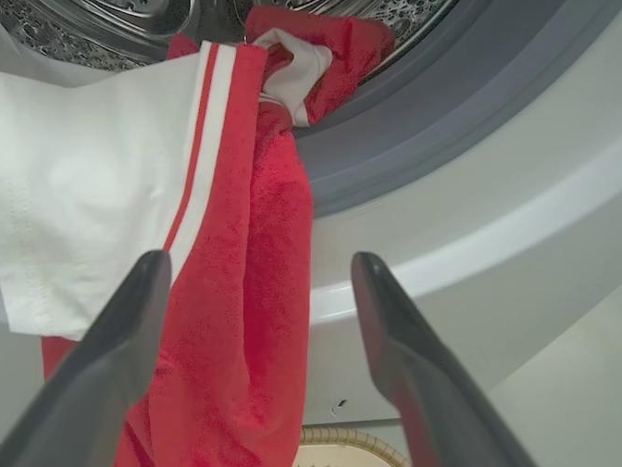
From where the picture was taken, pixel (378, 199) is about 23.8 cm away.
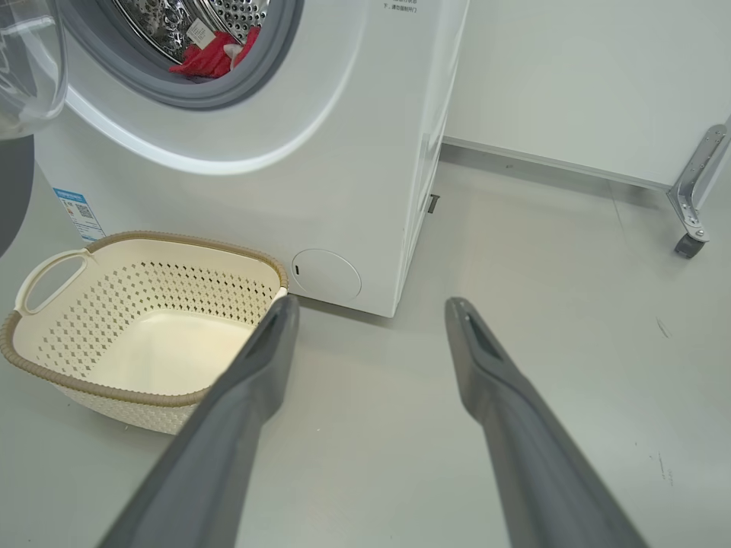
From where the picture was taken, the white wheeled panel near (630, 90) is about 75.3 cm away.
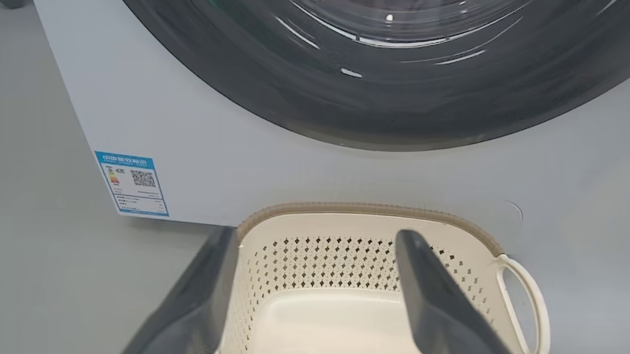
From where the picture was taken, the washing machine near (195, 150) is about 42.3 cm away.
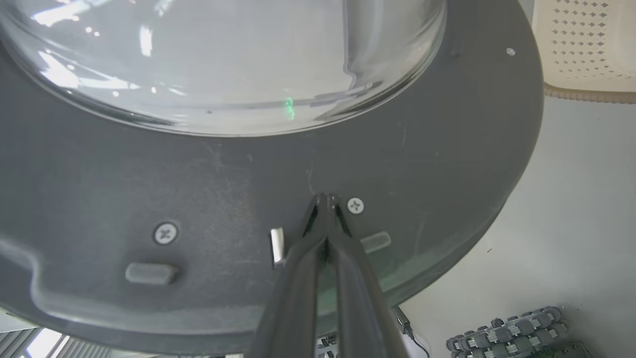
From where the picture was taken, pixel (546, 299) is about 38.1 cm away.
